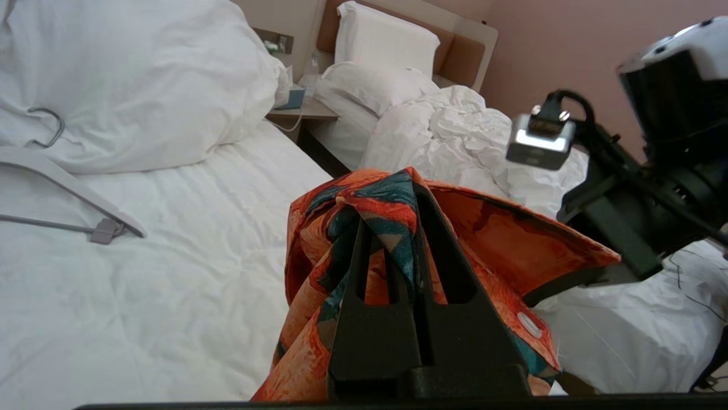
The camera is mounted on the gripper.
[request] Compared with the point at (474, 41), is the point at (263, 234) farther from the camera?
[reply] No.
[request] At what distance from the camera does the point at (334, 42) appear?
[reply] 1.95 metres.
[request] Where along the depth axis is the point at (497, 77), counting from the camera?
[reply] 2.39 metres.
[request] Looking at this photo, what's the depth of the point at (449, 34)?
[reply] 2.26 metres.
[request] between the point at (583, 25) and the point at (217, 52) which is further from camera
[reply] The point at (583, 25).
